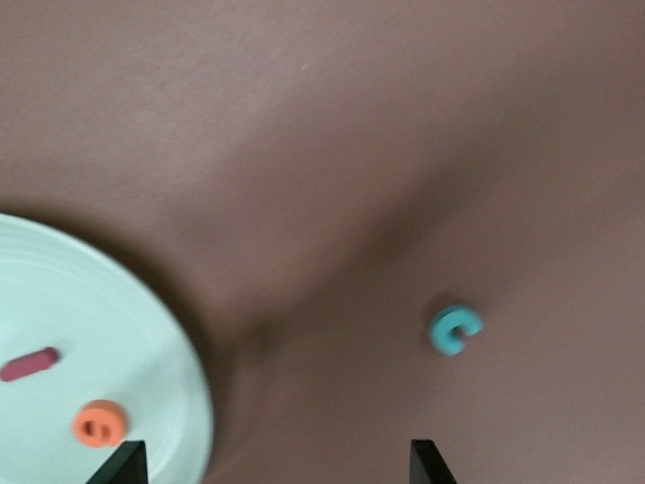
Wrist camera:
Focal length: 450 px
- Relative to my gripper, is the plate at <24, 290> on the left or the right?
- Left.
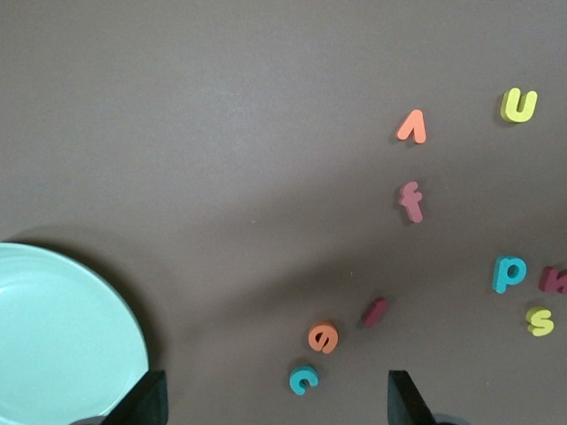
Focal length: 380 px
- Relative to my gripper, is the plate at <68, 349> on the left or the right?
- Left.
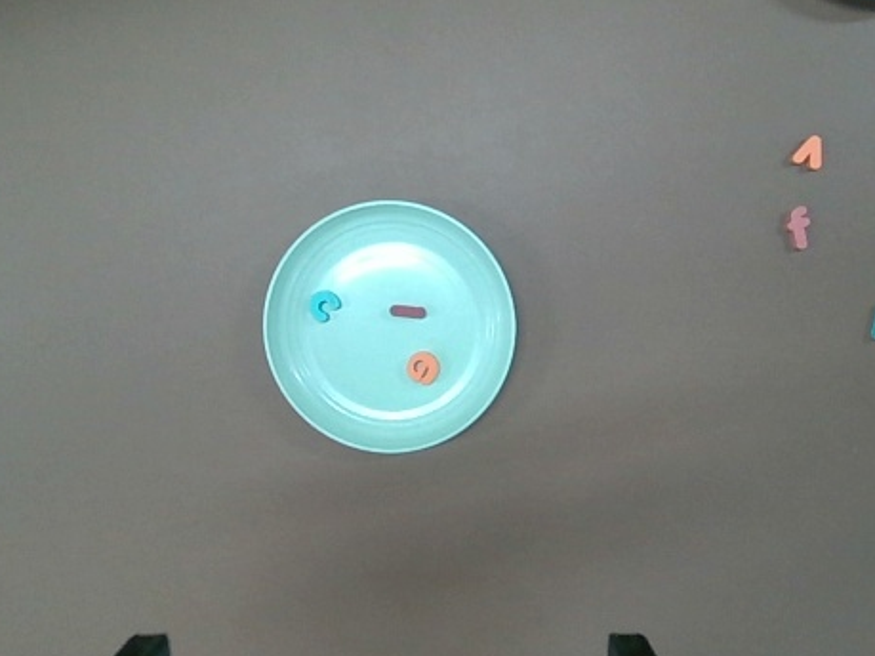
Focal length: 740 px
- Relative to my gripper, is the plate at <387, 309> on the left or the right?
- Left.
